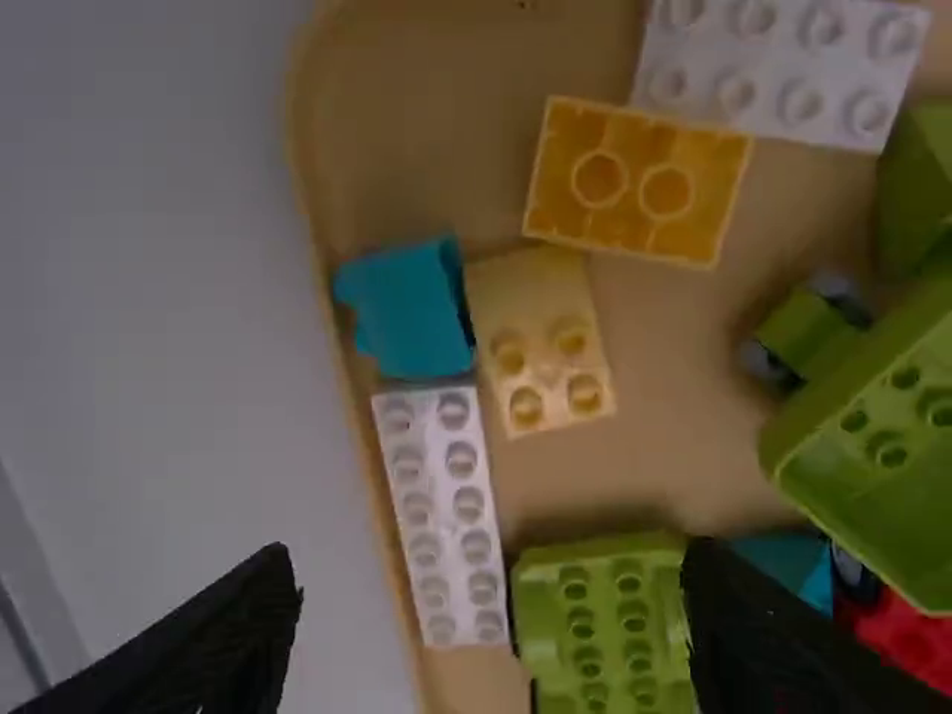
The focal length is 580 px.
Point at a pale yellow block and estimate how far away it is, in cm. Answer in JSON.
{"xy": [539, 339], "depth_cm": 15.6}
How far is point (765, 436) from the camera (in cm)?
14.3
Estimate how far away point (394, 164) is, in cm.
15.7
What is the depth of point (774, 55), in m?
0.14
